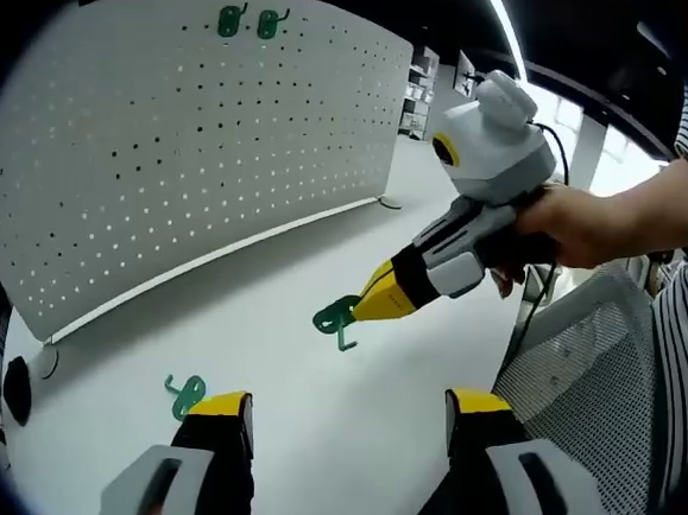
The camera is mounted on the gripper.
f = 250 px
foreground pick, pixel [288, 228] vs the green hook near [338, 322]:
the green hook near [338, 322]
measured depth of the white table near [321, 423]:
171 millimeters
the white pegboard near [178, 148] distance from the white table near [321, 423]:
310 millimeters
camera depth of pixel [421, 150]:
1330 millimeters
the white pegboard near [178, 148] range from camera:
218 millimeters
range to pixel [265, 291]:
288 millimeters
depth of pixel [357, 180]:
477 millimeters
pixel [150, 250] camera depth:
243 millimeters
